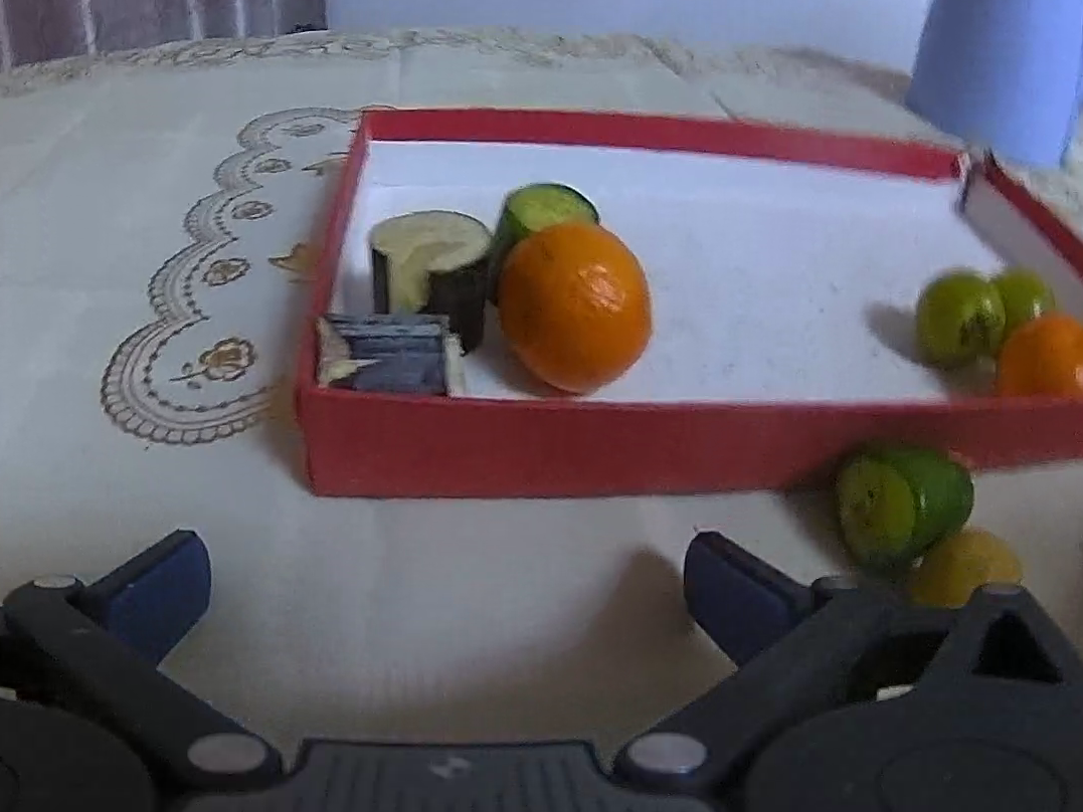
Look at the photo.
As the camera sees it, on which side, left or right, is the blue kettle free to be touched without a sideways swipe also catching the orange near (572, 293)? right
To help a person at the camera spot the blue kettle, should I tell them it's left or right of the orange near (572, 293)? right
